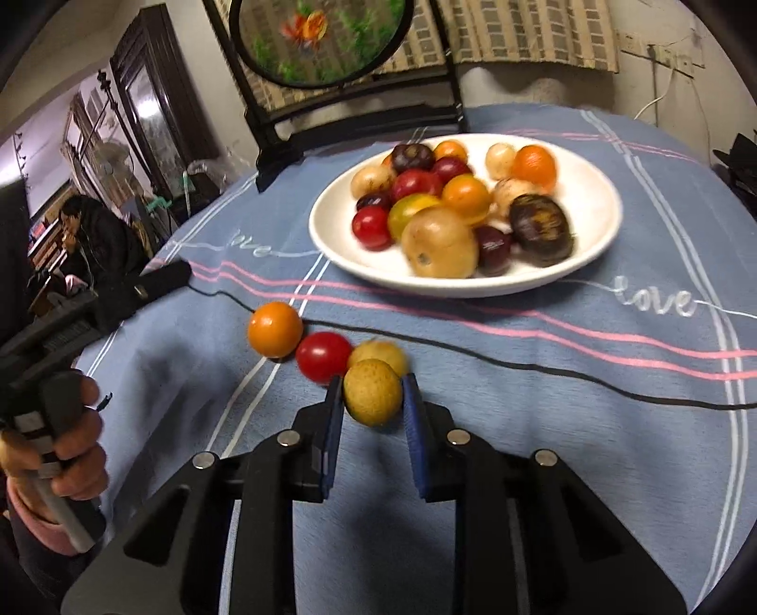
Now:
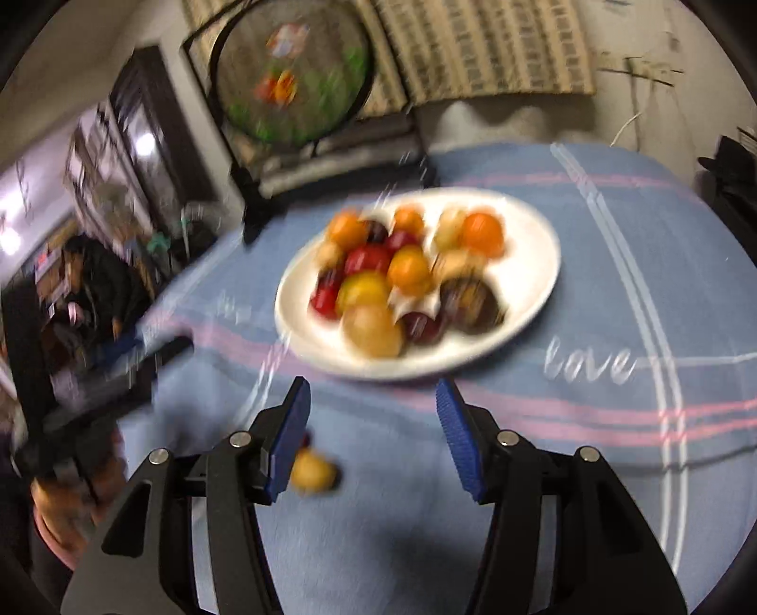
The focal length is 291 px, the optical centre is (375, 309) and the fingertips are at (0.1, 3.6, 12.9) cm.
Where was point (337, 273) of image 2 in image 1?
[382, 196]
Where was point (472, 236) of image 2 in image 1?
[528, 168]
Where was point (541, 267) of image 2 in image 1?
[602, 205]
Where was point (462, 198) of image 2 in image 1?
[506, 140]
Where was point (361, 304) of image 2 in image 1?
[432, 211]
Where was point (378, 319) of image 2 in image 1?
[455, 226]
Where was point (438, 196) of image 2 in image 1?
[478, 137]
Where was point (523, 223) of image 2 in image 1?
[575, 164]
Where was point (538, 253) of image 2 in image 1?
[596, 192]
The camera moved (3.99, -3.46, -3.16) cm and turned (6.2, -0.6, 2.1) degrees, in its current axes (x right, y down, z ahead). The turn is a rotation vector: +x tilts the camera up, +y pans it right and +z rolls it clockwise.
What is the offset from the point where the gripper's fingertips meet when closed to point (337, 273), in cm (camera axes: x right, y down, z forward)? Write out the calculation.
Match in image 1: (382, 196)
Lens distortion: small
Without the rotation = (382, 196) rotated by (-6.2, 0.6, -2.1) degrees = (381, 231)
Disparity in x = 381 - 337 = 44 px
Pixels from centre = 381 - 375 = 6 px
Depth = (focal length · move right - pixels from centre · move ahead) / disparity = (291 · 3.99 - 6 · (-3.16)) / 44 = (1161.09 - (-18.96)) / 44 = 1180.05 / 44 = 26.8 cm
Right of the camera = (x - centre x) · depth / focal length = (337 - 375) · 26.8 / 291 = -3.5 cm
Down from the camera = (y - centre y) · depth / focal length = (273 - 309) · 26.8 / 291 = -3.3 cm
From the fingertips = (right, down, depth) - fingertips = (-3.5, -3.3, 26.8) - (0.1, 3.6, 12.9) = (-3.6, -6.9, 13.9) cm
Is that point where the fingertips would close? no
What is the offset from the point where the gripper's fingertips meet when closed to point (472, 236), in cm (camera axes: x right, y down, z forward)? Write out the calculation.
Match in image 1: (528, 168)
Lens distortion: too large to triangulate
Estimated depth ≈ 23.3 cm
Right of the camera ≈ 8.3 cm
Down from the camera ≈ -6.2 cm
From the fingertips = (right, down, depth) - fingertips = (8.3, -6.2, 23.3) - (0.1, 3.6, 12.9) = (8.2, -9.8, 10.4) cm
Is that point where the fingertips would close? no
